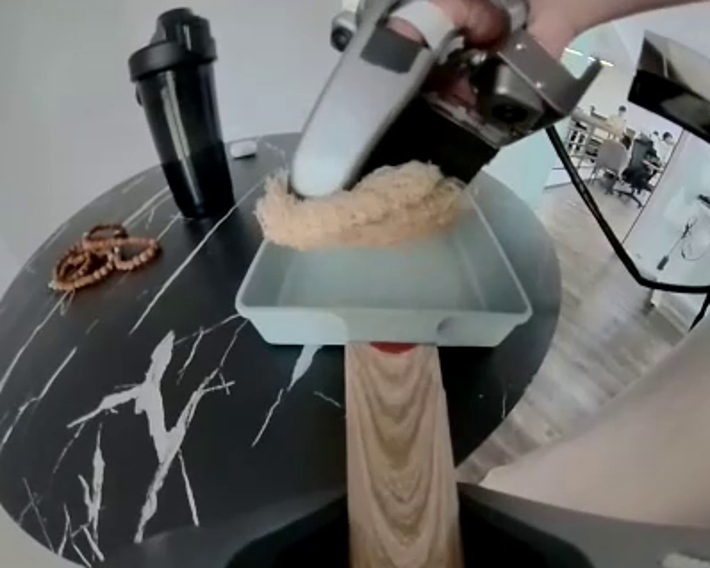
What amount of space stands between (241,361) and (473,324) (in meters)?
0.139

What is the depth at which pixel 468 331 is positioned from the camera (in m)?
0.132

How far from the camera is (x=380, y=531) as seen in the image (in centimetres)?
6.3

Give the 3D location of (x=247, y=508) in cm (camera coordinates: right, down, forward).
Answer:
(-5.6, 10.0, 9.6)

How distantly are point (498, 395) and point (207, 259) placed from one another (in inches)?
10.37

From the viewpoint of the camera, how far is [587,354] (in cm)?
90.0

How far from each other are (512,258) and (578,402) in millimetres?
962

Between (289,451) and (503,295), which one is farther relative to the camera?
(503,295)

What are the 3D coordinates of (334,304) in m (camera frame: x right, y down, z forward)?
(-0.014, 0.014, 0.189)

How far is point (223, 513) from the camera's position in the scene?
94 millimetres

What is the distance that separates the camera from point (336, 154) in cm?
10.3

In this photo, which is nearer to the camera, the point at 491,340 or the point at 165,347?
the point at 491,340

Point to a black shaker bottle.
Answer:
(186,109)

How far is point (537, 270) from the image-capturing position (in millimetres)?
227

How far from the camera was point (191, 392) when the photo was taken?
14.4cm

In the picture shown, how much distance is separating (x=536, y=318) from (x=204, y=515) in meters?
0.248

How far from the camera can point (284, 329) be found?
151 millimetres

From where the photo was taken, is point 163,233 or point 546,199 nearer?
point 163,233
